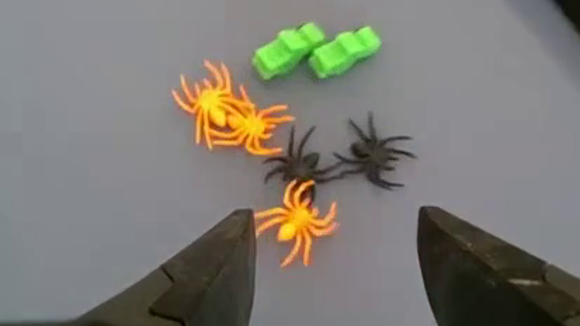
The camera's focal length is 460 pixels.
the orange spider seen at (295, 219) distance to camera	0.19 m
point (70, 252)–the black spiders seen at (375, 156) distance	0.13 m
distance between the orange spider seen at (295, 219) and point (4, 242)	0.11 m
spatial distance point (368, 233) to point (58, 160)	0.13 m
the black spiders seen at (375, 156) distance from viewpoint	0.20 m
